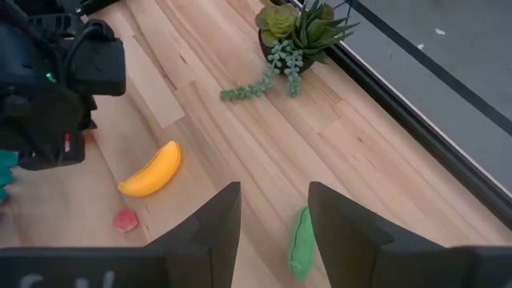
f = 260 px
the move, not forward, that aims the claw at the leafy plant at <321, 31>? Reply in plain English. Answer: 8 cm right and 8 cm up.
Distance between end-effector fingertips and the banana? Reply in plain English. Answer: I estimate 27 cm.
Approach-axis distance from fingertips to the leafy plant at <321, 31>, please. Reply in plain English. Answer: About 27 cm along the axis.
